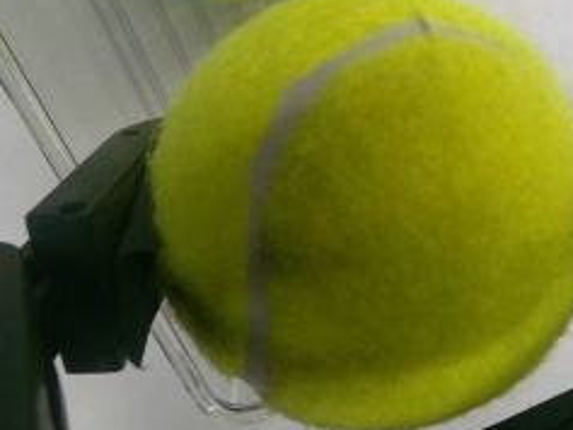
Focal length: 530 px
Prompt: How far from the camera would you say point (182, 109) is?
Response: 2.5 in

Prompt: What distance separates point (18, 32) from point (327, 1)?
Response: 4.7 in

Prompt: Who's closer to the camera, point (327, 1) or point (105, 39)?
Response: point (327, 1)

